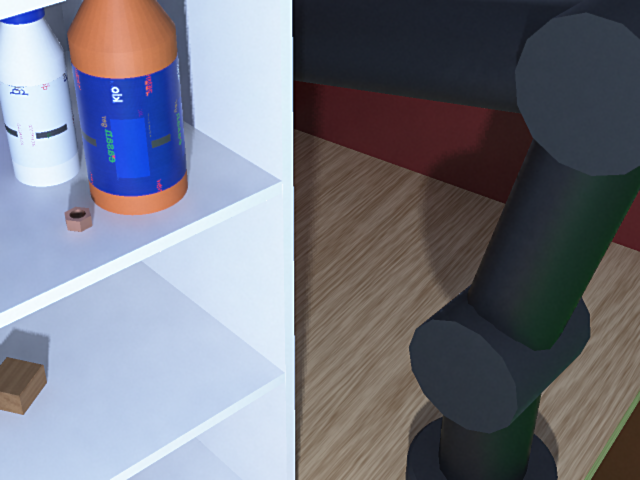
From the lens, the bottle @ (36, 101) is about 67 centimeters away.
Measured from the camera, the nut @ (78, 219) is 66 centimeters away.
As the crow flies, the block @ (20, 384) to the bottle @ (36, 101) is 23 centimeters.
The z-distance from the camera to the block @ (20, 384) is 78 centimeters.
